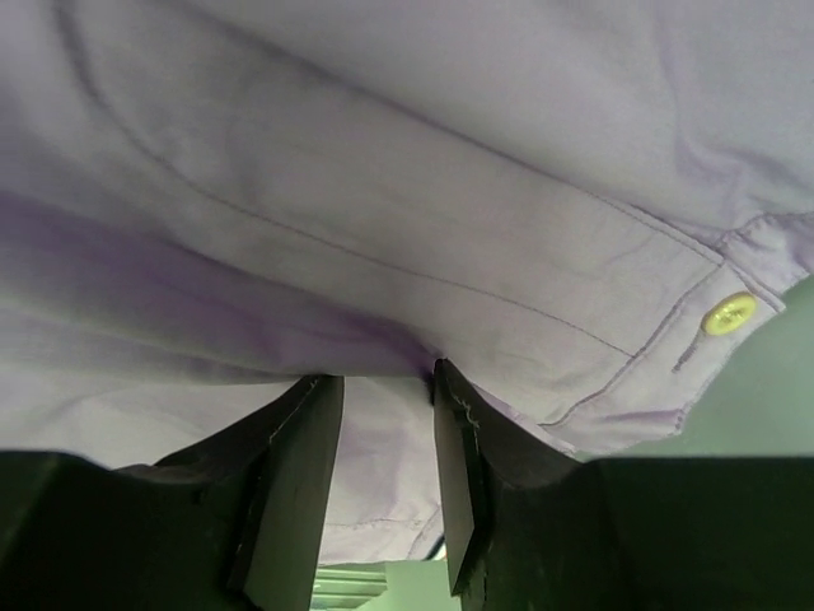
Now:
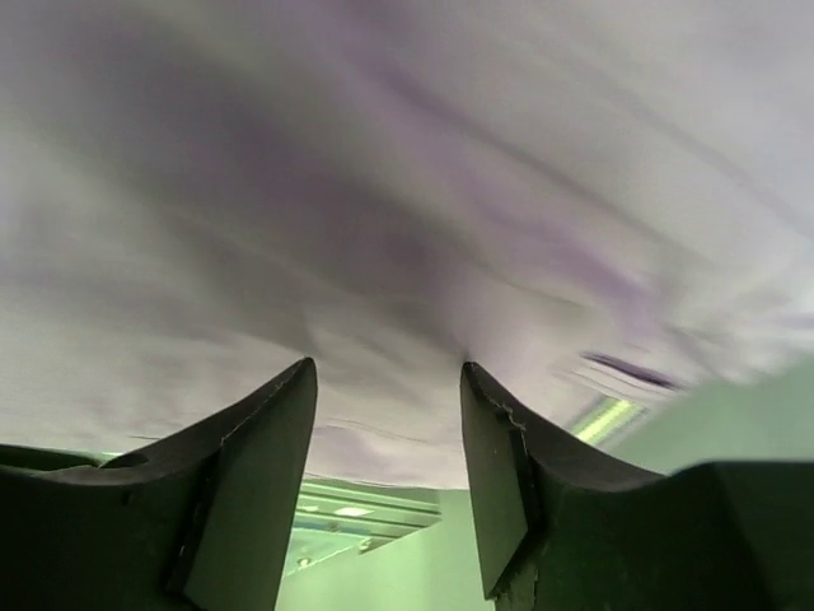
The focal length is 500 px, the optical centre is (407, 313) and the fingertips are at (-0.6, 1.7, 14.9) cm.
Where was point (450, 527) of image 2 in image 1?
[397, 590]
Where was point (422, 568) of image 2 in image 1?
out of view
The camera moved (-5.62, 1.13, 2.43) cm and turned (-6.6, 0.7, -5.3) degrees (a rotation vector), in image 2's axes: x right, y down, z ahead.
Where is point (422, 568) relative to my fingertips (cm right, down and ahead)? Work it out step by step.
Same point in image 1: out of view, so can't triangulate
Depth by eye ~ 32.8 cm
Right of the camera ~ 1.0 cm
Down from the camera ~ 16.9 cm
From the fingertips = (right, down, depth) - fingertips = (1.0, 16.9, 32.8) - (-0.6, 1.7, 14.9) = (1.6, 15.2, 17.9) cm
Would closing now pinch that exact spot? no
